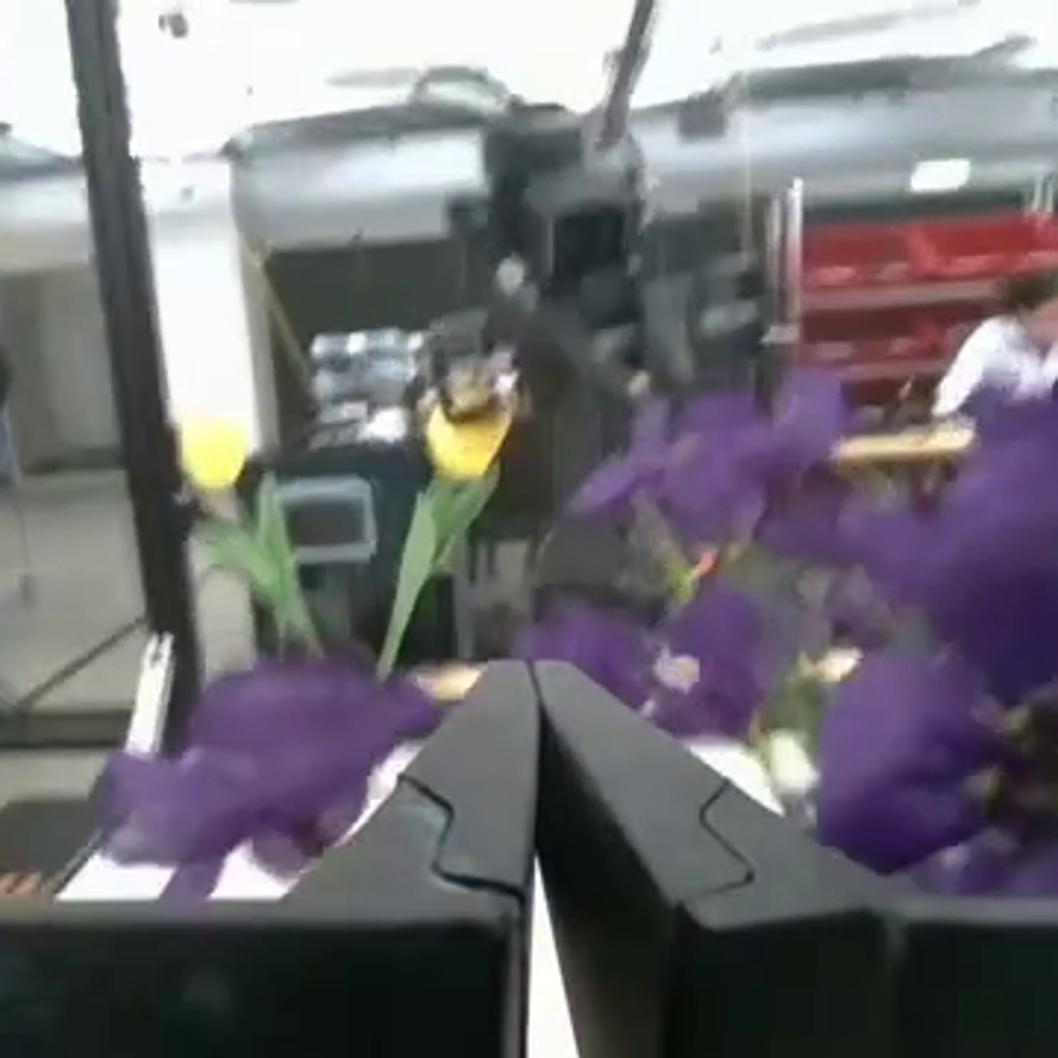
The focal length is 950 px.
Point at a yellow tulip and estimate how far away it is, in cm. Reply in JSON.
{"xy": [462, 442], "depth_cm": 53.3}
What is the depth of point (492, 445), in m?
0.540
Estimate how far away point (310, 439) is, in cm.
300.3
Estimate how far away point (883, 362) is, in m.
4.246
